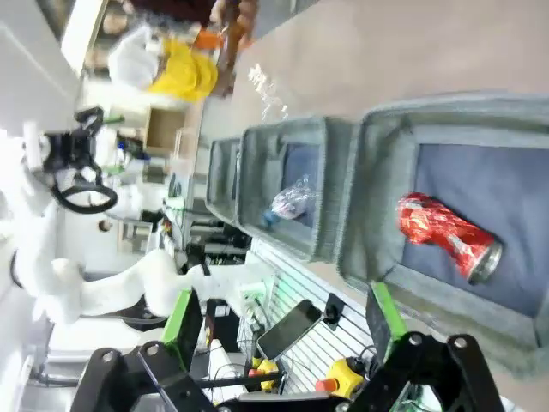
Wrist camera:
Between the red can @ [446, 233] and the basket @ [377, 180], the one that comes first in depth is the red can.
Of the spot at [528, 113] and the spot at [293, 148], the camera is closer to the spot at [528, 113].
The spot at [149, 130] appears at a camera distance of 2.539m.
